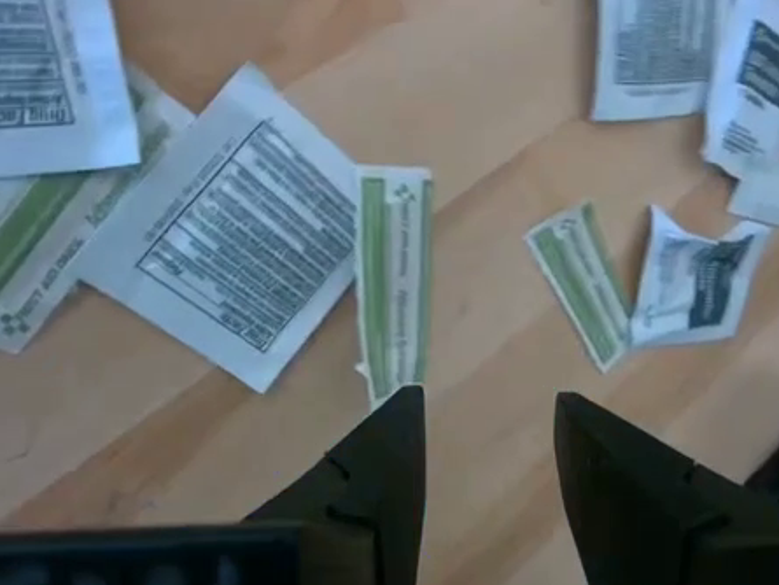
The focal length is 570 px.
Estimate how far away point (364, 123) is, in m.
0.133
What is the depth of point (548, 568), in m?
0.205
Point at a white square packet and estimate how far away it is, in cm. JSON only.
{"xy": [240, 223], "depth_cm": 12.6}
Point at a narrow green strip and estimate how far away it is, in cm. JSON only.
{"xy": [394, 282], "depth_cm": 14.7}
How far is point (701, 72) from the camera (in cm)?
17.6
